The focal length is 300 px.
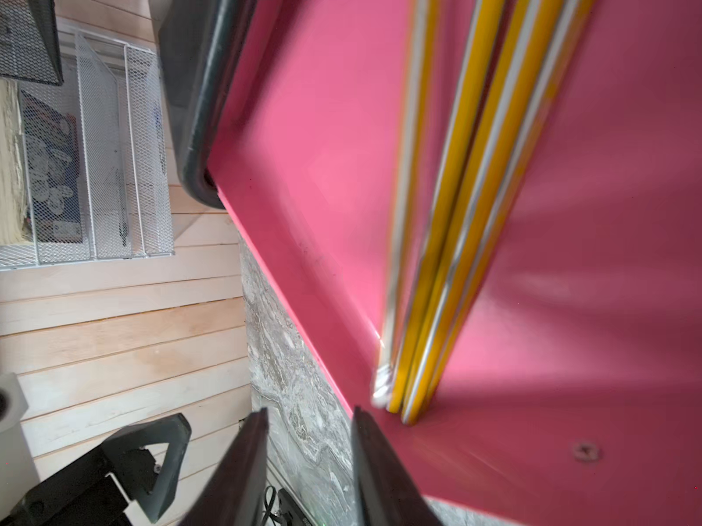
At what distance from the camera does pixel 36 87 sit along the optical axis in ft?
1.209

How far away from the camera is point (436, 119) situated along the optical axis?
95 mm

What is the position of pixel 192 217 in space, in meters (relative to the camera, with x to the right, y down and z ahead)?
(-0.336, -0.090, 0.581)

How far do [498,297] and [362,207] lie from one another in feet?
0.193

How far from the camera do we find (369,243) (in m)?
0.131

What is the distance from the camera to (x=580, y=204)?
0.085 metres

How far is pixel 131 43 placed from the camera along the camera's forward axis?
0.469 metres

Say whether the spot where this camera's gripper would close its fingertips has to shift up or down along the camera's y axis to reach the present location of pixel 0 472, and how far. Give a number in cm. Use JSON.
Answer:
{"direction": "down", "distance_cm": 6.7}

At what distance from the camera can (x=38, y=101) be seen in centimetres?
37.2

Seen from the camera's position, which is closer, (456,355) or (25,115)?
(456,355)

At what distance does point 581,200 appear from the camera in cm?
8.4

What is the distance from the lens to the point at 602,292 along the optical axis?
9.1 cm

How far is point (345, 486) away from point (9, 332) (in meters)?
0.563

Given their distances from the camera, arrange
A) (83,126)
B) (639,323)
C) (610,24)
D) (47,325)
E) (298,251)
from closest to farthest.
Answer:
1. (610,24)
2. (639,323)
3. (298,251)
4. (83,126)
5. (47,325)

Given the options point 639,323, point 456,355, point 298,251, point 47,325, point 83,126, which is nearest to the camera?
point 639,323

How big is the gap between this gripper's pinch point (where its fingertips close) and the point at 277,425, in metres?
0.484

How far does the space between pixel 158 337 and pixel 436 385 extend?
0.590 metres

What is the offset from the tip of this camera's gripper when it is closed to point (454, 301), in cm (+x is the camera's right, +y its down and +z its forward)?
(5.0, -3.6, 2.2)

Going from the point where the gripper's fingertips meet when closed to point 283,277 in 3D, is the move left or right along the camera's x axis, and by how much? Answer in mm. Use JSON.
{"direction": "left", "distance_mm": 21}

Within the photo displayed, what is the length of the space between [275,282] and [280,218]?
0.032m

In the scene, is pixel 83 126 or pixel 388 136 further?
pixel 83 126

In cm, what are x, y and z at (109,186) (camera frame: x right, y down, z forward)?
(-42.3, -12.5, 46.2)

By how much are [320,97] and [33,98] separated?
53.5 cm

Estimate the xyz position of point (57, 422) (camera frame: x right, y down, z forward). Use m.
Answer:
(-0.505, 0.258, 0.445)

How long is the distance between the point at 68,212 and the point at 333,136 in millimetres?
537

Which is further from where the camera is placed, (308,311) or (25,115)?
(25,115)

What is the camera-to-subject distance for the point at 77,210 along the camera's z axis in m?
0.435
